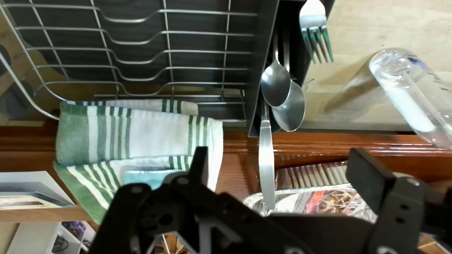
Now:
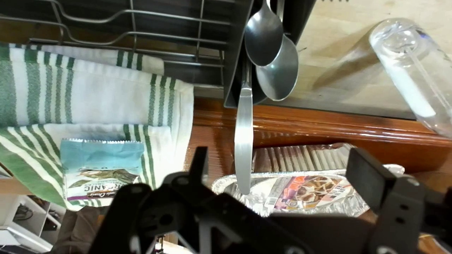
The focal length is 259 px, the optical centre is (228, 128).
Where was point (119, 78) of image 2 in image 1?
[165, 121]
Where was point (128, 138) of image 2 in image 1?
[172, 167]
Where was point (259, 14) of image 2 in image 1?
[271, 68]
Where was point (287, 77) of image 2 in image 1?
[297, 112]
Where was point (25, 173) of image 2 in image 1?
[89, 201]
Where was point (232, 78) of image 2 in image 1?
[253, 114]
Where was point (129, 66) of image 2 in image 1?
[171, 111]
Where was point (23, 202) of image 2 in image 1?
[60, 233]
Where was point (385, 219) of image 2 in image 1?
on the gripper
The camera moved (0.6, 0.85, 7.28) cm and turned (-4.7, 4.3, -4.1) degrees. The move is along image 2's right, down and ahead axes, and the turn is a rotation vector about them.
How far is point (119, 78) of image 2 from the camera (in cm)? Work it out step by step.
Match in image 1: (165, 121)
Lens distortion: small
Corrected for the turn = (165, 121) rotated by (4.7, -4.3, 4.1) degrees = (145, 94)
Shift in x = 145 - 119 = 26 px
Pixels from centre = 145 - 228 = -83 px
Depth = (focal length * move right - pixels from centre * move ahead) / shift = (259 * 0.6 - (-83) * 7.28) / 26 = (155.4 - (-604.24)) / 26 = 759.64 / 26 = 29.2 cm
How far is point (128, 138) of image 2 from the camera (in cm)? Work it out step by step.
Match in image 1: (172, 167)
Lens distortion: small
Corrected for the turn = (172, 167) rotated by (4.7, -4.3, 4.1) degrees = (150, 141)
Shift in x = 150 - 128 = 22 px
Pixels from centre = 150 - 228 = -78 px
Depth = (focal length * move right - pixels from centre * move ahead) / shift = (259 * 0.6 - (-78) * 7.28) / 22 = (155.4 - (-567.84)) / 22 = 723.24 / 22 = 32.9 cm
